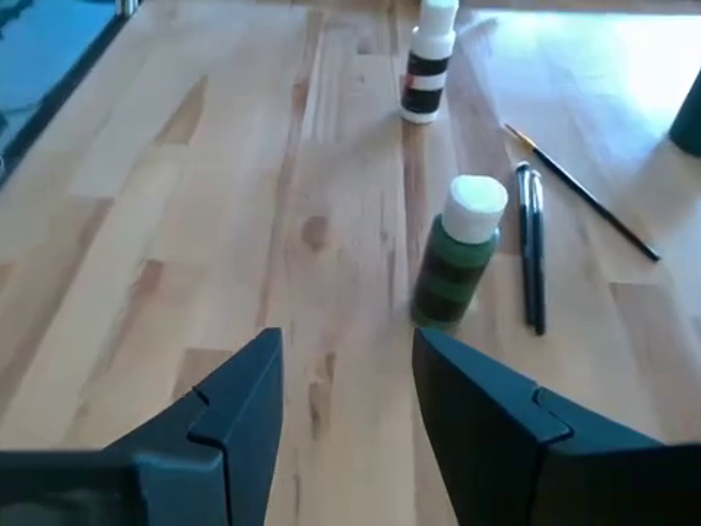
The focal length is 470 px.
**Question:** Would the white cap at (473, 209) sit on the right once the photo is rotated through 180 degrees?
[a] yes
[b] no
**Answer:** [b]

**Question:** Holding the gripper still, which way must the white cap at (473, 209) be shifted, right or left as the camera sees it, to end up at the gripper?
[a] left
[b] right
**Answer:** [a]

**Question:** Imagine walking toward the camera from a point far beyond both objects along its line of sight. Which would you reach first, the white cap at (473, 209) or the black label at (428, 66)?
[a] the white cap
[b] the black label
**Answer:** [b]

